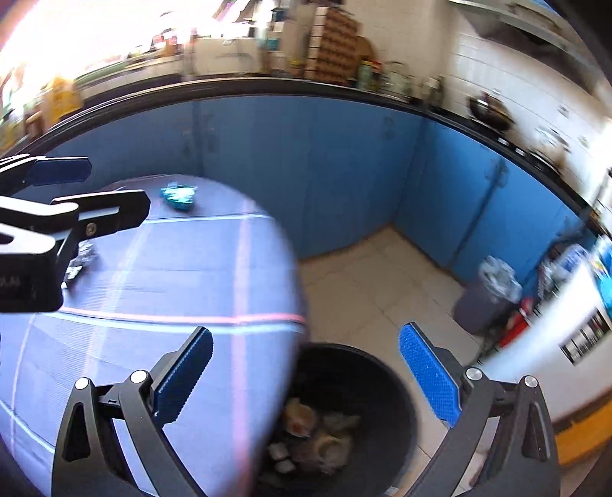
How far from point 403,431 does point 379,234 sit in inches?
49.85

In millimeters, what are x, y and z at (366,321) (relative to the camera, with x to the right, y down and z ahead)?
(250, 258, 930)

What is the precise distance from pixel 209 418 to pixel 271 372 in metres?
0.07

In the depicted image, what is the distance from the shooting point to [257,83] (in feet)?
1.57

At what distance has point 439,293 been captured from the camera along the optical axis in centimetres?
109.2

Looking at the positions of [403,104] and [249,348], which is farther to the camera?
[403,104]

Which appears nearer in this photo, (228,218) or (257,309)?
(257,309)

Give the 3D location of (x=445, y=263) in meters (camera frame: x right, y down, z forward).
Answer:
(0.788, 0.023, 1.163)

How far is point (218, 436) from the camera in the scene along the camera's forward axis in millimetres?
129

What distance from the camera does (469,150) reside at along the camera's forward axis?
824mm

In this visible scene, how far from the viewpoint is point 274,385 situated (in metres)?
0.17

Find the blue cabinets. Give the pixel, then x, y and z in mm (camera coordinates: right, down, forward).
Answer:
(306,159), at (3, -335, 743)

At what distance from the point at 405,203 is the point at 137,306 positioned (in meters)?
1.38

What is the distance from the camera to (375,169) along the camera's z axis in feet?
3.20

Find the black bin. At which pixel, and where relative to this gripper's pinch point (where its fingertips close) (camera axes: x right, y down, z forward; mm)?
(386,385), offset (101, 122, 124)

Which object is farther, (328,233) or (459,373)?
(328,233)

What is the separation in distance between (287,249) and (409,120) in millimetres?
1012

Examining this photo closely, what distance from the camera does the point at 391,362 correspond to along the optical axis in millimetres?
801

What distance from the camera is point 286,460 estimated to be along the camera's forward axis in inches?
12.30
